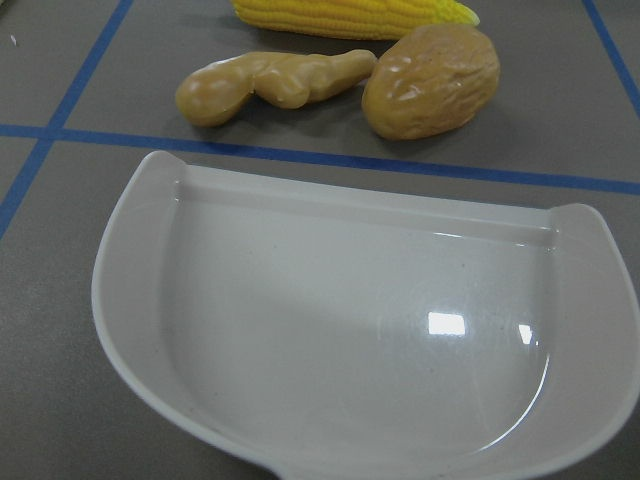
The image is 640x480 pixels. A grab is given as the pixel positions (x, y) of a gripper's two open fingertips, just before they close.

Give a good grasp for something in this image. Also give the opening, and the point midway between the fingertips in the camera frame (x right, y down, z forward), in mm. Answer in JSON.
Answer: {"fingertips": [[361, 75], [502, 92]], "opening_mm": 90, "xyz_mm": [71, -101, 296]}

